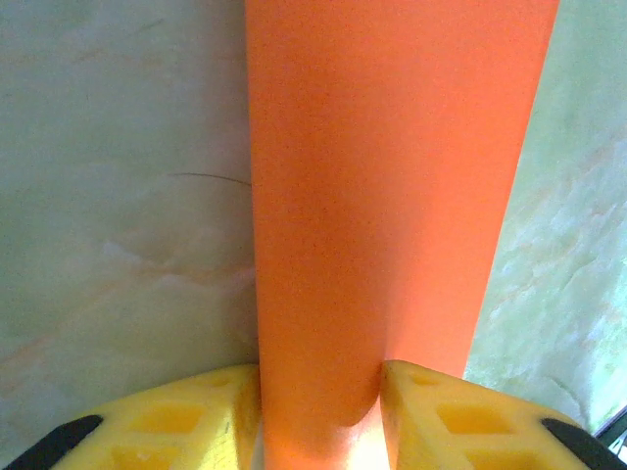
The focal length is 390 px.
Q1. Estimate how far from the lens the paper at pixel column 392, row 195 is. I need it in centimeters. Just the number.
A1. 8.4

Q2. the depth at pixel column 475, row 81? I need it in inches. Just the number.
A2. 3.5

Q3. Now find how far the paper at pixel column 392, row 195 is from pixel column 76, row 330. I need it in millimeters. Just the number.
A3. 66

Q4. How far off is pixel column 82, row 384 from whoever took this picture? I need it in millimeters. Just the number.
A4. 70

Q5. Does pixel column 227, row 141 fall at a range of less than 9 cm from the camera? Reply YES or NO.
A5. YES

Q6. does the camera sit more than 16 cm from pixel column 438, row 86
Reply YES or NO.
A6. NO

